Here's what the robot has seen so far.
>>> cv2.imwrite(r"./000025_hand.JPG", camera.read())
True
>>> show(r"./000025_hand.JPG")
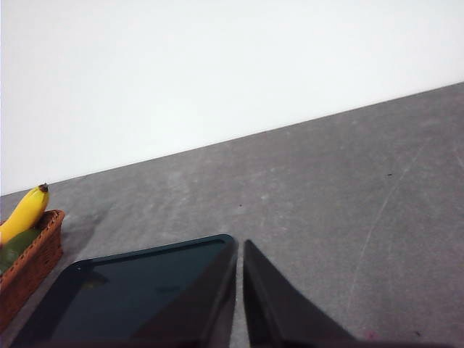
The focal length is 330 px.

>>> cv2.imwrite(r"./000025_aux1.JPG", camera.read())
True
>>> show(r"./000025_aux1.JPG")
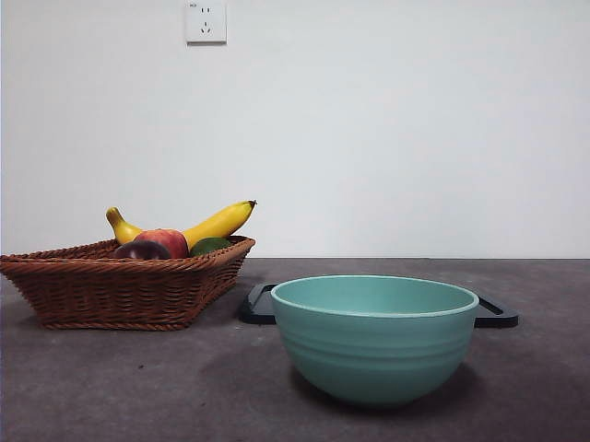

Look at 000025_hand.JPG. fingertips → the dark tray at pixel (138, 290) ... 33.3 centimeters.
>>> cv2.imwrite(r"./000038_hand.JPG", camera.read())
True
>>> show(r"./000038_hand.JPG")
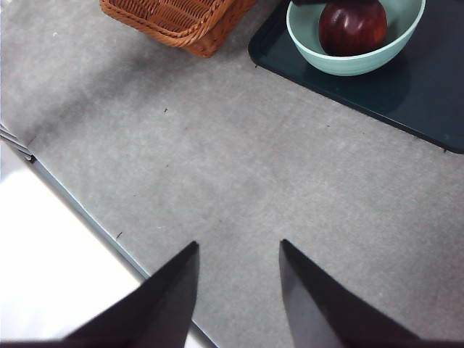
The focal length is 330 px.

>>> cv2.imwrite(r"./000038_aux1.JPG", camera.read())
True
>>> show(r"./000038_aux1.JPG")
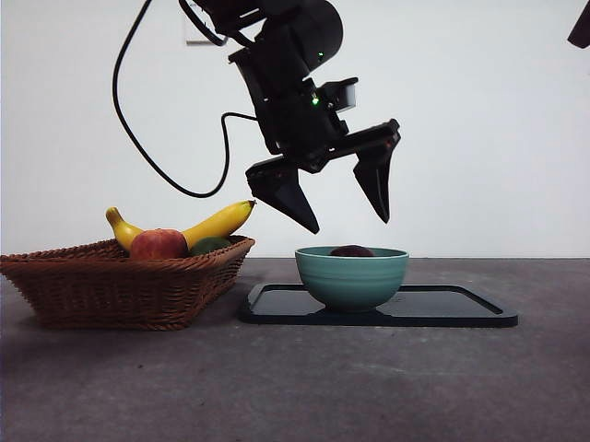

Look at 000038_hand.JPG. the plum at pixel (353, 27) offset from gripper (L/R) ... 10.4 centimeters right.
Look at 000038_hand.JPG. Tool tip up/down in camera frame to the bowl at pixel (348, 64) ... Up.
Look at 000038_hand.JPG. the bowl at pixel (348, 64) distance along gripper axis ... 19.4 centimeters.
